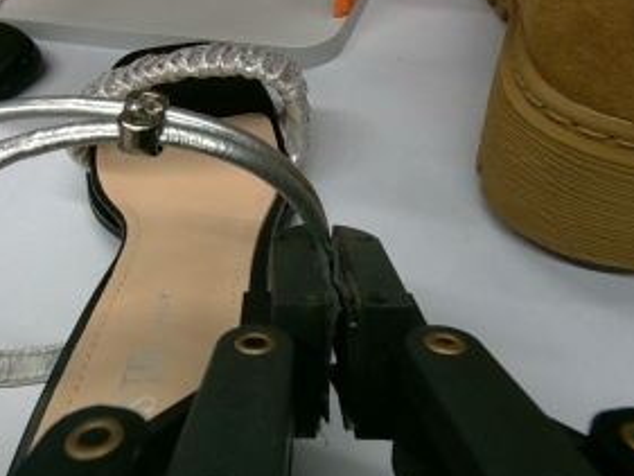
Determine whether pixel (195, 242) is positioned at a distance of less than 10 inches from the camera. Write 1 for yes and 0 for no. 1
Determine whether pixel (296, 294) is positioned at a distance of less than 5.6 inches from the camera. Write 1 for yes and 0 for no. 1
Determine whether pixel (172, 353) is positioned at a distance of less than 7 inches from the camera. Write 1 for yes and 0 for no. 1
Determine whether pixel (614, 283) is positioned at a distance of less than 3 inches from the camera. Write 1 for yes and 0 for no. 0
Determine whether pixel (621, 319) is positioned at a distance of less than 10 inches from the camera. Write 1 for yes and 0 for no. 1
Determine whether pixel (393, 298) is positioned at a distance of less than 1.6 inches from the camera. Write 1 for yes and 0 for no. 0
